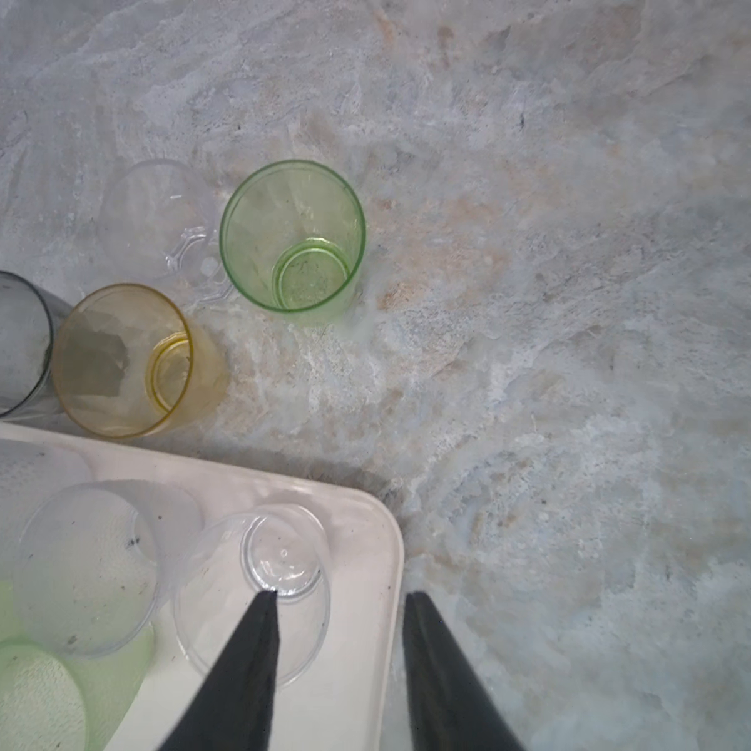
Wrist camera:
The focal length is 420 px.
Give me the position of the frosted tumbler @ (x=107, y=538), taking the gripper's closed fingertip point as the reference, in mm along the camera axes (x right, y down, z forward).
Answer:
(-107, 21, 102)
